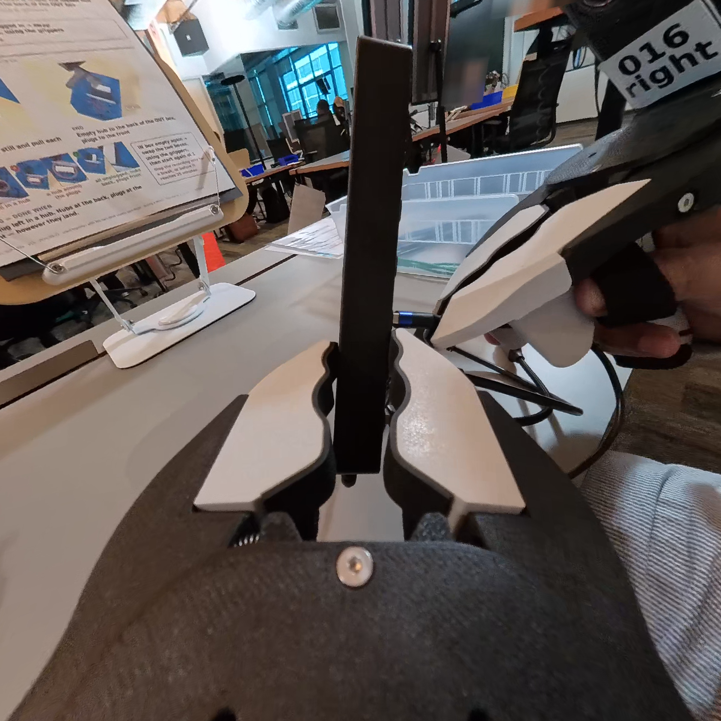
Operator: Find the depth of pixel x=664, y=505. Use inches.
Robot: 8.7 in
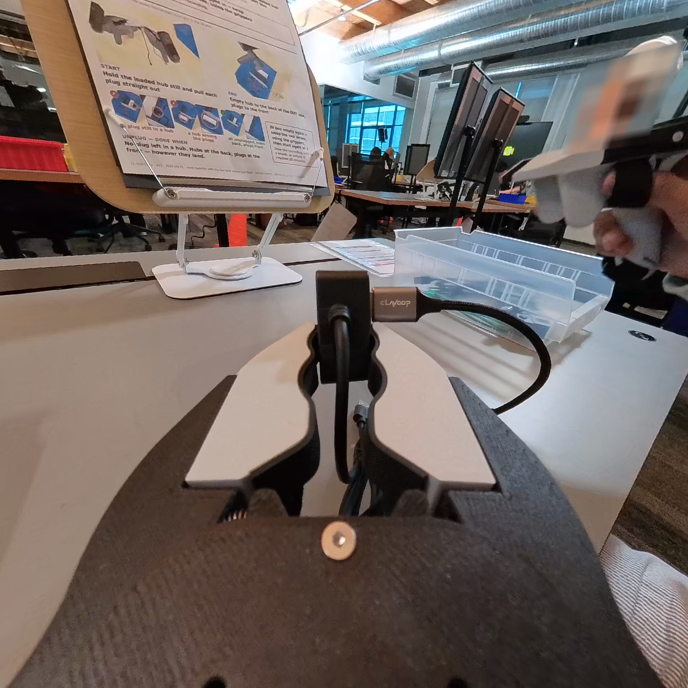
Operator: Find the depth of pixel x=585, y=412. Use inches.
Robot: 11.4 in
